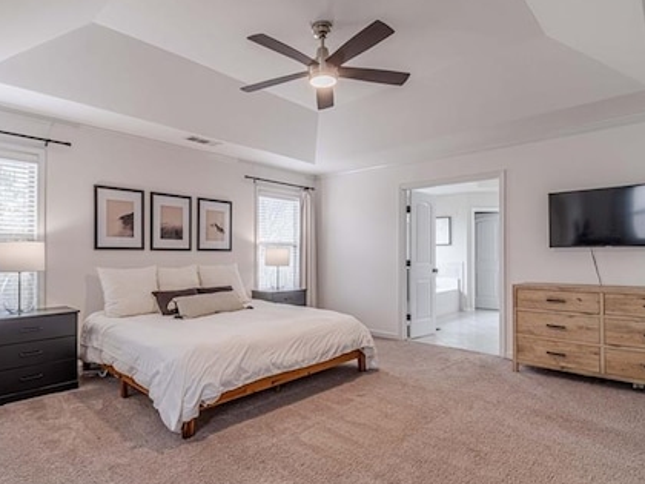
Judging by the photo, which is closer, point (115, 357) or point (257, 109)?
point (115, 357)

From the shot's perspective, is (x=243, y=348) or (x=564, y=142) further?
(x=564, y=142)

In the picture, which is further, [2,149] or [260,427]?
[2,149]

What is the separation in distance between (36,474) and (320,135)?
14.2 feet

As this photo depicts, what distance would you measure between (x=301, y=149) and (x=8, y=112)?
3036 mm

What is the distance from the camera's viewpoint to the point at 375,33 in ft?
8.19

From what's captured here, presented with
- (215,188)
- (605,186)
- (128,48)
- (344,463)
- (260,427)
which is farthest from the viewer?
(215,188)

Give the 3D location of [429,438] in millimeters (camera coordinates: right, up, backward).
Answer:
(689, -1284, -2590)

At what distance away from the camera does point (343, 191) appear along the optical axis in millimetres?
6429

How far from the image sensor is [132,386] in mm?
3147

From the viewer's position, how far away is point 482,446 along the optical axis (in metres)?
2.49

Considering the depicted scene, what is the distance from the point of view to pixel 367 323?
6.01 m

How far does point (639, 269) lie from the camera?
3948 millimetres

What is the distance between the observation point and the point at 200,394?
2.55m

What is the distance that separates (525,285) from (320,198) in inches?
138

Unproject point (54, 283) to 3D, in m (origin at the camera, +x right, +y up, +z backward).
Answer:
(-2.63, -0.42, -3.92)

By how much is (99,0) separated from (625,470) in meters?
4.21

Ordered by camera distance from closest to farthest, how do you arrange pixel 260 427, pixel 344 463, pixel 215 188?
pixel 344 463 < pixel 260 427 < pixel 215 188

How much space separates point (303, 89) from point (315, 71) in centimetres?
146

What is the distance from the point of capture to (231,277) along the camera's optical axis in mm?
4885

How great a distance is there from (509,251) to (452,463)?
3.10m

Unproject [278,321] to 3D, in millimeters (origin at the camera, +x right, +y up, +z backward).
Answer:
(-383, -697, -3465)

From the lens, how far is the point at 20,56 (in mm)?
3045
